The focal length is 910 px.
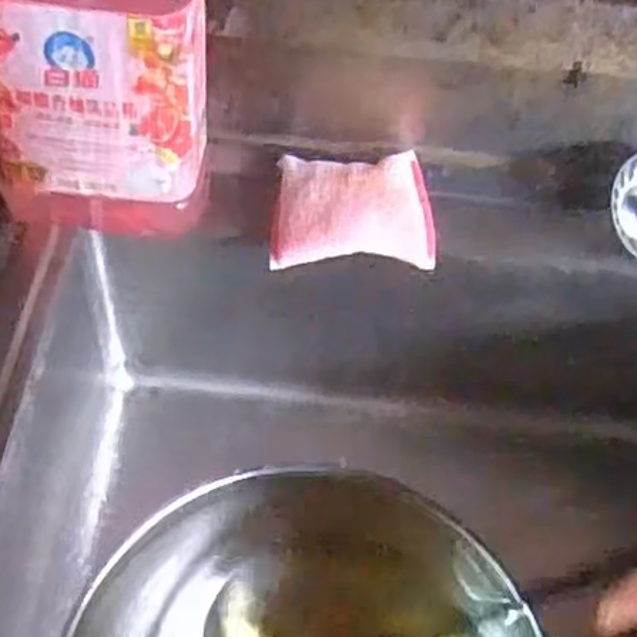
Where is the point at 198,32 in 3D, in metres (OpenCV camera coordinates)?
(-0.068, -0.163, 0.514)

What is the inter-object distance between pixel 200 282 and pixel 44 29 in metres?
0.258

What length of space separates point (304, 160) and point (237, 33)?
96 millimetres

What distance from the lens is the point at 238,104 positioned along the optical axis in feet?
2.044

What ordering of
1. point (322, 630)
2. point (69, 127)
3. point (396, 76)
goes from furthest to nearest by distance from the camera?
1. point (396, 76)
2. point (69, 127)
3. point (322, 630)

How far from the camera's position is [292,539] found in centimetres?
30.6

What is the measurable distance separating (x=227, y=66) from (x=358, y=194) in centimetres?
12.3

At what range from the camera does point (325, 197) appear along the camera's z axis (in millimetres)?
604

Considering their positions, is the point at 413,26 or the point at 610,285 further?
the point at 610,285

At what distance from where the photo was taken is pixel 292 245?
0.591 meters

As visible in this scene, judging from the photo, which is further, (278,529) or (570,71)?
(570,71)

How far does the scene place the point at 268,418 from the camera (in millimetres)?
783

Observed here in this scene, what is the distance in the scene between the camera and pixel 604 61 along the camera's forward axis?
0.579 m

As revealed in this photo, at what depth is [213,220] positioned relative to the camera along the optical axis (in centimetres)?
65.4

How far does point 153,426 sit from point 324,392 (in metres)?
0.149

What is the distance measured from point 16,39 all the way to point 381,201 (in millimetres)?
247

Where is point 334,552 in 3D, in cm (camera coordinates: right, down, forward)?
(0.5, 7.9, 30.8)

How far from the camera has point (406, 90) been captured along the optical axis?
24.02 inches

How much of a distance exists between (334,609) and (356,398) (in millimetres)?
459

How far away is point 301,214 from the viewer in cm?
59.8

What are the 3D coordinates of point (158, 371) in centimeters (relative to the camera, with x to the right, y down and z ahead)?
(-13.2, 4.4, 75.9)

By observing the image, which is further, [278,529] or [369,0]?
[369,0]

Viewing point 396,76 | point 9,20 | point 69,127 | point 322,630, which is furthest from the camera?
point 396,76
